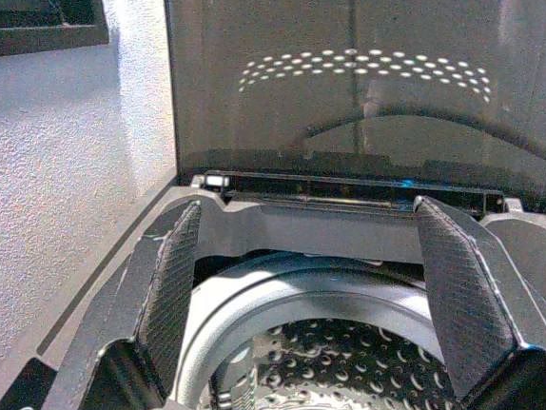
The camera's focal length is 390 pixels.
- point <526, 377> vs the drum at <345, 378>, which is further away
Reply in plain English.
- For point <526, 377> versus the drum at <345, 378>, the deeper object is the drum at <345, 378>.
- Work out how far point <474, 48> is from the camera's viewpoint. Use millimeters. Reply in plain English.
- Measured from the camera, point <474, 48> is 368 mm away.
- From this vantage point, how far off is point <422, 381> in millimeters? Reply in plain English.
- The distance from the camera to point <422, 381> is 572 mm.
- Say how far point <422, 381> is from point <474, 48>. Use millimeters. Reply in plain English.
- The real-world distance between point <422, 381> and point <474, 48> is approximately 464 mm.
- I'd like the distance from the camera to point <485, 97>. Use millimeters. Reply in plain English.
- Point <485, 97> is at a depth of 387 mm.
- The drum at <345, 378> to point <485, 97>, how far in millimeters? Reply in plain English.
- The drum at <345, 378> and point <485, 97> are 489 mm apart.
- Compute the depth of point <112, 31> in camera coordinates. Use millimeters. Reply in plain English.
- Point <112, 31> sits 544 mm from the camera.
